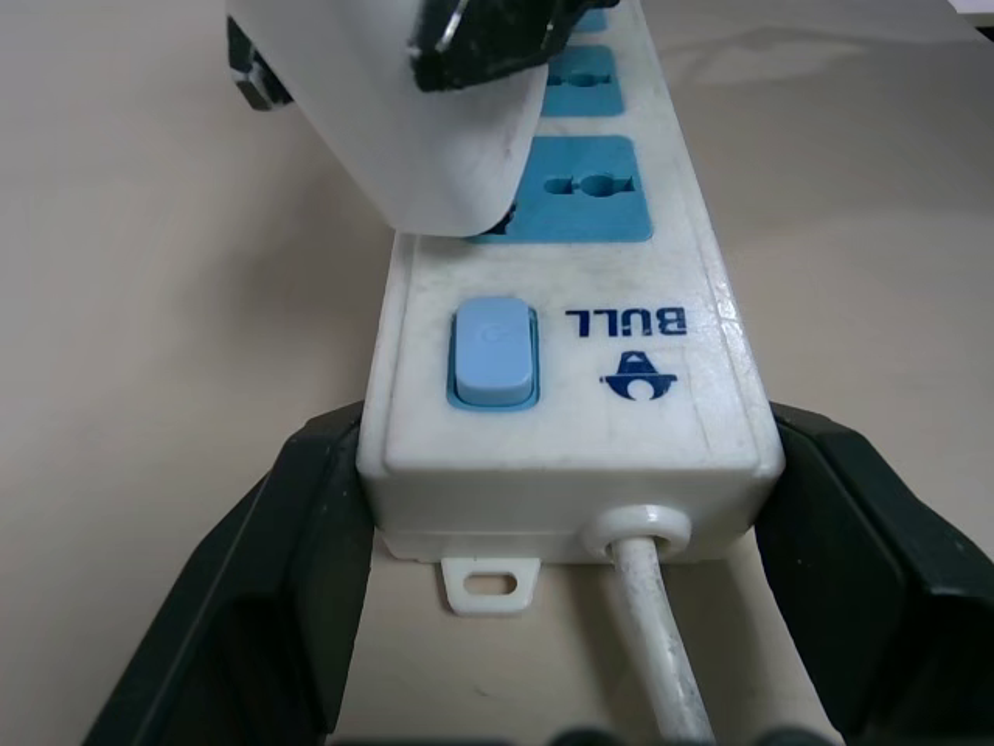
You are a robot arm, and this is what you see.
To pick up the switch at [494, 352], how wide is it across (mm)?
From the image, the width of the switch at [494, 352] is estimated at 12 mm.
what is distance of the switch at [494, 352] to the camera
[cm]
The distance between the lens and the switch at [494, 352] is 8.6 cm.
